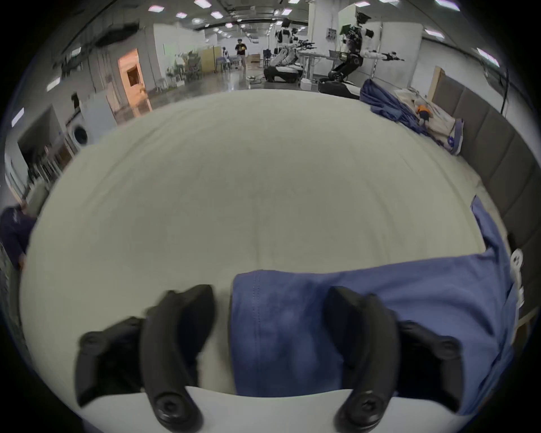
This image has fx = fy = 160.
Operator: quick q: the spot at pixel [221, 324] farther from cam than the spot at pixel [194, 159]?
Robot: no
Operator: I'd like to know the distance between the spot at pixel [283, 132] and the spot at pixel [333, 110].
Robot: 8.1 inches
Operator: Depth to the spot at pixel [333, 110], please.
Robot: The spot at pixel [333, 110] sits about 12.4 inches away.
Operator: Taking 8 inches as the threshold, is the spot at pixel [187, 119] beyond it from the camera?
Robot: yes
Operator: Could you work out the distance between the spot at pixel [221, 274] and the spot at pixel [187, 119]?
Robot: That's roughly 13.6 inches.
